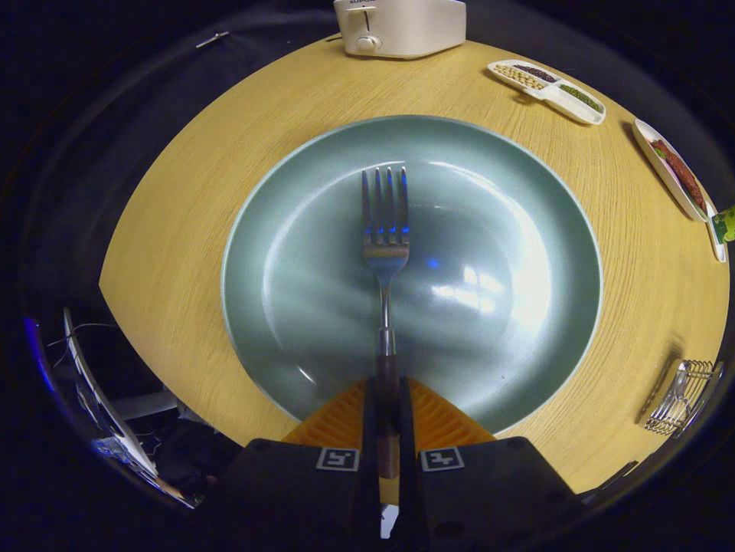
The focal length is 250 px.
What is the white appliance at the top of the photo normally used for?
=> It is normally used for toasting bread.
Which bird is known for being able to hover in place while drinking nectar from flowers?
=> The hummingbird
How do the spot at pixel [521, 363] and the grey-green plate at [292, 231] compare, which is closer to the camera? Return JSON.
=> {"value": "spot at pixel [521, 363]"}
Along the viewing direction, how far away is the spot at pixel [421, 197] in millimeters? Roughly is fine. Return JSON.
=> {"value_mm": 151}
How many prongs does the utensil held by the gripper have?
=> It has four prongs.
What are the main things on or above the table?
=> A plate, a fork, a toaster, small white dishes of food and a wire rack
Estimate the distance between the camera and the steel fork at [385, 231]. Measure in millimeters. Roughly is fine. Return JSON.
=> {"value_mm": 143}
